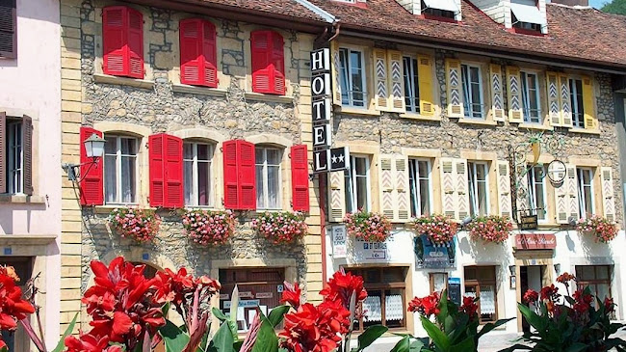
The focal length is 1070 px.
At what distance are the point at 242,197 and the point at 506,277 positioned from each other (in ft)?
24.8

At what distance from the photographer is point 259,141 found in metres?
20.2

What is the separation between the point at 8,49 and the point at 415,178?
31.0 ft

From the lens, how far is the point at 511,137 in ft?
81.1

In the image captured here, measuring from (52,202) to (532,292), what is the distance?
796 cm

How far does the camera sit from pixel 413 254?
22.5 m

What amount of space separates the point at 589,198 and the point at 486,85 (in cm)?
441

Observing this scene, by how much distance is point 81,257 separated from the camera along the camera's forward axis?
692 inches

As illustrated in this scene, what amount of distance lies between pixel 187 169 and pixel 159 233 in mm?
1472

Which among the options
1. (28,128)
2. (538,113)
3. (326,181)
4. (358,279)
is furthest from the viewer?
(538,113)

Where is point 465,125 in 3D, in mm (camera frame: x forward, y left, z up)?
(23797, -3406, 1117)

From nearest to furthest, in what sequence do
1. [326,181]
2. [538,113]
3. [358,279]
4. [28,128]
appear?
[358,279] < [28,128] < [326,181] < [538,113]

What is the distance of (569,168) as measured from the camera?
25.8 meters

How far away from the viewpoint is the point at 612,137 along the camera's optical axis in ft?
87.8

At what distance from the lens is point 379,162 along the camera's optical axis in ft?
72.2

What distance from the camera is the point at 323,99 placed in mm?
20641

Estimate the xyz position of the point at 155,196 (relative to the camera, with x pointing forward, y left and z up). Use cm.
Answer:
(1850, 273, -35)

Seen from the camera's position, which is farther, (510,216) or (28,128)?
(510,216)

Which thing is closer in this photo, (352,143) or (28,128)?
(28,128)

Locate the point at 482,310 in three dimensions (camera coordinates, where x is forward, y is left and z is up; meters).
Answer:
(24.05, -3.81, -3.02)

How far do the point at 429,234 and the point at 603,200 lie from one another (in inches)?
241

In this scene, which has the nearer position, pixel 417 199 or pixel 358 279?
pixel 358 279

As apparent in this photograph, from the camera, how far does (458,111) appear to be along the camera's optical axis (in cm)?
2362
